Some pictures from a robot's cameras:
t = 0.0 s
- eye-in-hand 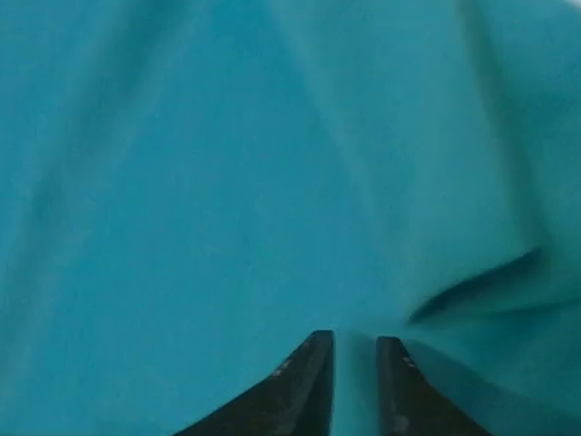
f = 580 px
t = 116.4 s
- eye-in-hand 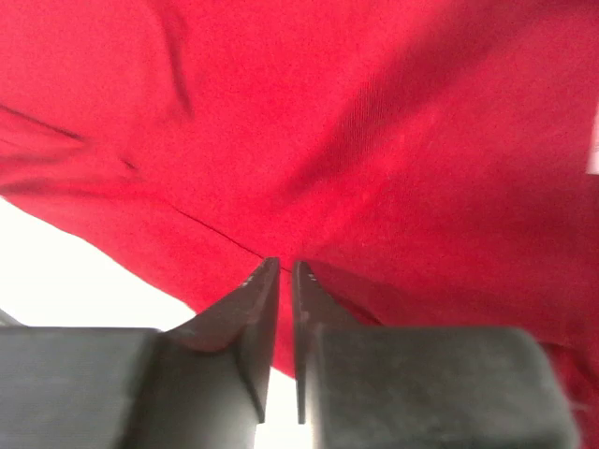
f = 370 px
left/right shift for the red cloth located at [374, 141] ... right: 34 mm
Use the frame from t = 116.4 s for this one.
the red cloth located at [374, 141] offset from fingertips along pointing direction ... 30 mm
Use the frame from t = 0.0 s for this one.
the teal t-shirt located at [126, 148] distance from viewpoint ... 194 mm
